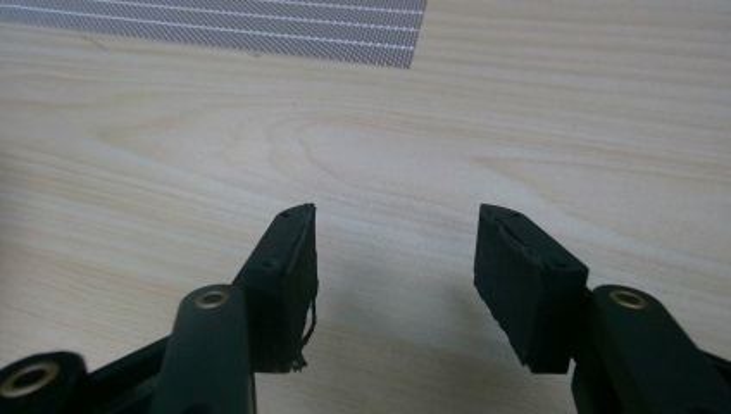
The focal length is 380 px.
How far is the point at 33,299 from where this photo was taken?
0.417 feet

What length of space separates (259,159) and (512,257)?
0.341 ft

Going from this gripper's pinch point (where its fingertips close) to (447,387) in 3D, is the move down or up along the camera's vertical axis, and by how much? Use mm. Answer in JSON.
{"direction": "down", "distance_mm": 44}

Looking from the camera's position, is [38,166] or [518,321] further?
[38,166]

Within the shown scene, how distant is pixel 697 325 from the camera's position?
106 mm

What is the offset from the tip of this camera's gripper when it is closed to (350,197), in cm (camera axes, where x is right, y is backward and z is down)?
(-1.4, -2.3, -1.0)

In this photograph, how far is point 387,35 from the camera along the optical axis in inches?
6.87

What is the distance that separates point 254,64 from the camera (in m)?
0.173

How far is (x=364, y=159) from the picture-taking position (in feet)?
0.468

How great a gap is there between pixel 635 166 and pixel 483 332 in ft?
0.271

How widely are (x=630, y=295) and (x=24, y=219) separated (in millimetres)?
194

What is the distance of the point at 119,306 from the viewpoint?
0.124 metres

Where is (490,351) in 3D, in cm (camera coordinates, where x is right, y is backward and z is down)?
(3.6, -10.8, 4.2)

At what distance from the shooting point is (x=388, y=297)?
117mm

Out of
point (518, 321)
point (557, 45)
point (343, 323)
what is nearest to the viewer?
point (518, 321)

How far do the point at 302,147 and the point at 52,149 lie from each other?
4.31 inches

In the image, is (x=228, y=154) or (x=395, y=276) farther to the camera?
(x=228, y=154)

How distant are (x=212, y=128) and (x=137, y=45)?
0.249 ft

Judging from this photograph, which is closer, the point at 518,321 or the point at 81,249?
the point at 518,321

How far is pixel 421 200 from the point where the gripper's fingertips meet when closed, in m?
0.024

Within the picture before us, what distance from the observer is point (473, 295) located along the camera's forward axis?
0.378ft

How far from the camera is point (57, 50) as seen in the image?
0.190 metres

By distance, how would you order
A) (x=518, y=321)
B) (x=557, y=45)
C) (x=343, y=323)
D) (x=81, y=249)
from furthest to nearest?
(x=557, y=45) > (x=81, y=249) > (x=343, y=323) > (x=518, y=321)

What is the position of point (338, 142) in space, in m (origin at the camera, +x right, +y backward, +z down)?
(-0.010, -0.147, -0.025)

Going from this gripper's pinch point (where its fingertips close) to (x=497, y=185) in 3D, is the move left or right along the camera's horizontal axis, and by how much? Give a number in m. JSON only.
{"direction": "right", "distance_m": 0.038}

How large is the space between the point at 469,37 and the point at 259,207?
12.1 centimetres

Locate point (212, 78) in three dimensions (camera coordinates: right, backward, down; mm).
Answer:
(-70, -171, -59)
